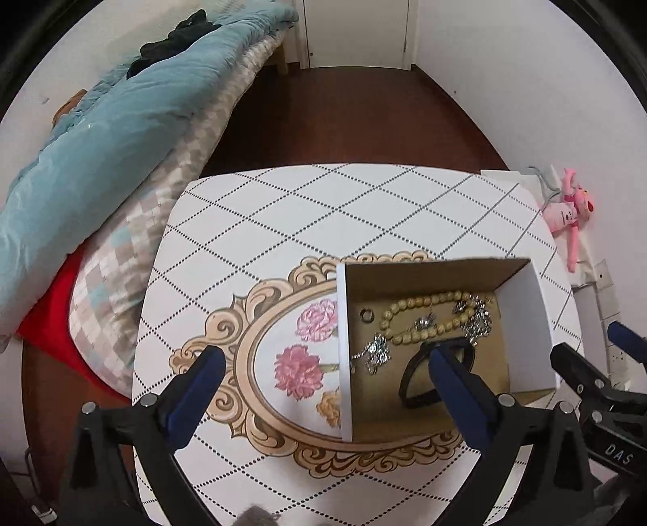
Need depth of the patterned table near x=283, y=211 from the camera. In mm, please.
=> 275 millimeters
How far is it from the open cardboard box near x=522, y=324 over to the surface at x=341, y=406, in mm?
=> 180 millimeters
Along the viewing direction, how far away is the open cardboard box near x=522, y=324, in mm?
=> 172 millimeters
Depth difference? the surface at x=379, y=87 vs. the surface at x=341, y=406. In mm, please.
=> 1152 millimeters
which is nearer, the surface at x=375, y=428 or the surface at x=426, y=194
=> The surface at x=375, y=428
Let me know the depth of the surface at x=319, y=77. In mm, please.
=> 1380 millimeters
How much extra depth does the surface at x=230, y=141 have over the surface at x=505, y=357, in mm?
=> 854 millimeters
